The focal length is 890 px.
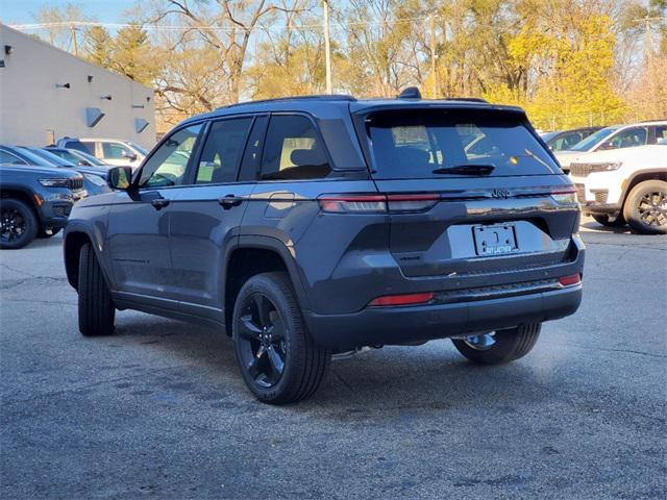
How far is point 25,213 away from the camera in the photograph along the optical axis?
14250 millimetres

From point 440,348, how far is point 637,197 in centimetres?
826

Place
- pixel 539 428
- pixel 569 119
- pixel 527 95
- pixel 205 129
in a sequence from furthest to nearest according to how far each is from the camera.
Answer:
pixel 527 95 > pixel 569 119 > pixel 205 129 > pixel 539 428

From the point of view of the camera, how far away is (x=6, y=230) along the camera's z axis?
14.4 m

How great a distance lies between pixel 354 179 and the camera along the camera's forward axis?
4.55 metres

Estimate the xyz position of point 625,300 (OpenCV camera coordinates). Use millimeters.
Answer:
(2721, 470, 8242)

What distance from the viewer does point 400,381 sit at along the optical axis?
5.57 m

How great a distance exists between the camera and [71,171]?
15055 millimetres

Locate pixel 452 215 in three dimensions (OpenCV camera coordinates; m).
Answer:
(0.62, -0.18, 4.60)

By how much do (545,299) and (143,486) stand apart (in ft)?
8.05

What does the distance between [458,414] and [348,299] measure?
939 mm

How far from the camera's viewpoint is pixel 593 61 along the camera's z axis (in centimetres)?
4191

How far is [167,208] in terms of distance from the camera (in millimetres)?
5980

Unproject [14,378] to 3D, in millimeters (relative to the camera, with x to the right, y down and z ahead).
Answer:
(-2076, 836, 5754)

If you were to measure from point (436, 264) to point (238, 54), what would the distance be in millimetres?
56078

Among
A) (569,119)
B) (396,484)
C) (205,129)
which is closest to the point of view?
(396,484)

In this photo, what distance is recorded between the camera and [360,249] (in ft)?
14.7

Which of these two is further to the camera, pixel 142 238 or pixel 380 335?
pixel 142 238

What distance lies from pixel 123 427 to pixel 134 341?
2.39 metres

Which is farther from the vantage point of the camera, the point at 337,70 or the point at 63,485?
the point at 337,70

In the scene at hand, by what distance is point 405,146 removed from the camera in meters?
4.79

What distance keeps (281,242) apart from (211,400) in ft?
3.65

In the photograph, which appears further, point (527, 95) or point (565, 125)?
point (527, 95)
